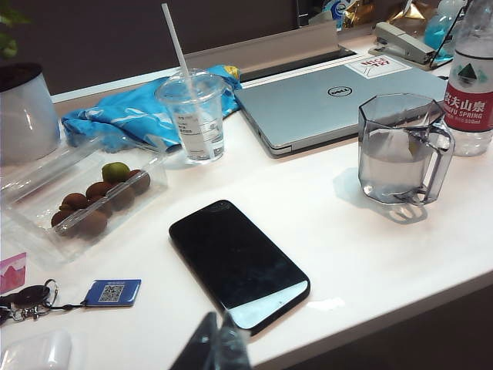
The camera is 27.8 centimetres above the table.
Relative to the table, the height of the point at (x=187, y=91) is 10.7 centimetres.
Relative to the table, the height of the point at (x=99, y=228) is 1.9 centimetres.
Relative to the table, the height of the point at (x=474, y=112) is 6.0 centimetres.
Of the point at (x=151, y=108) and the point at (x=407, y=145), the point at (x=407, y=145) is higher.
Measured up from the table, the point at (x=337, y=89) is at 2.1 centimetres.
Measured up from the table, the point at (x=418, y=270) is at 0.0 centimetres.
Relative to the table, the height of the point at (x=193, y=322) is 0.0 centimetres.
